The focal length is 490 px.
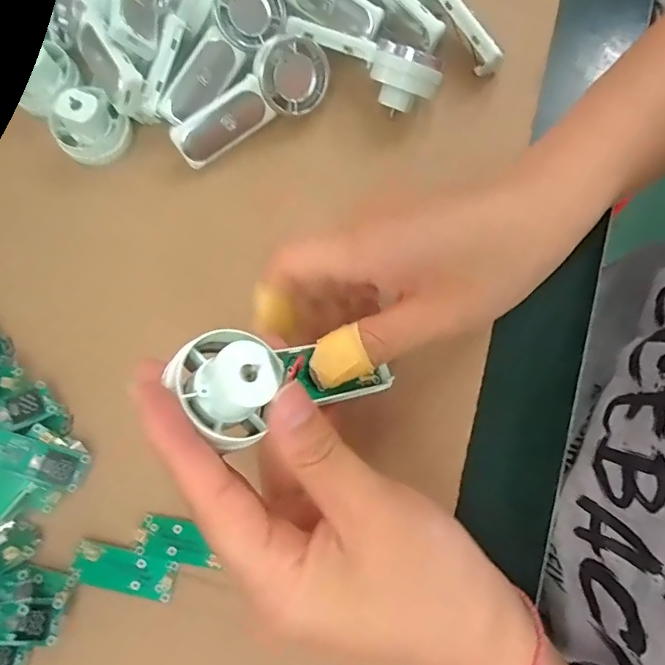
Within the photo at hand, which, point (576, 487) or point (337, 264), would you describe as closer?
point (337, 264)

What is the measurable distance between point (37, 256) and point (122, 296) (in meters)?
0.051

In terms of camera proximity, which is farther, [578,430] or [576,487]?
[578,430]

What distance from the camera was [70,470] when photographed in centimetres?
23.9

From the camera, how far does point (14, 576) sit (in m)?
0.227

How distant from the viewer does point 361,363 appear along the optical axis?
0.185 metres

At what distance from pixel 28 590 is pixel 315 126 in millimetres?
281

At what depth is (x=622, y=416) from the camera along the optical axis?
233 millimetres

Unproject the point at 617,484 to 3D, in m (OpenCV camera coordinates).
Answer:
(0.128, 0.068, 0.219)

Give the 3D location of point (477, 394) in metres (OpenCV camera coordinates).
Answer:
(0.076, 0.032, 0.256)

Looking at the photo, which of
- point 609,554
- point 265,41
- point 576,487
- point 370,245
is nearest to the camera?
point 370,245

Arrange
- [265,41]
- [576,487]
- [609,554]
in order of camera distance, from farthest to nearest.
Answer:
[265,41], [576,487], [609,554]

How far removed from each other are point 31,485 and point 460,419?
21.4cm

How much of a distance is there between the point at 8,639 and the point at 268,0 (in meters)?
0.348

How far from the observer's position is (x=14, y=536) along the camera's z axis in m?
0.232

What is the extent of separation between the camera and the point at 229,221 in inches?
11.15

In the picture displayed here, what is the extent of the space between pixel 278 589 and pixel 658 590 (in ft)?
0.483

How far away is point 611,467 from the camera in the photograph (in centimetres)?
22.4

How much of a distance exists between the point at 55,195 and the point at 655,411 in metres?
0.323

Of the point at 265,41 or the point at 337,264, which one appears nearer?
the point at 337,264

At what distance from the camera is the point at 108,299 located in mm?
270

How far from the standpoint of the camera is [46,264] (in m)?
0.270

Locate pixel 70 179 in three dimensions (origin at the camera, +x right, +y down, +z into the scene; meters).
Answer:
(-0.149, -0.087, 0.278)
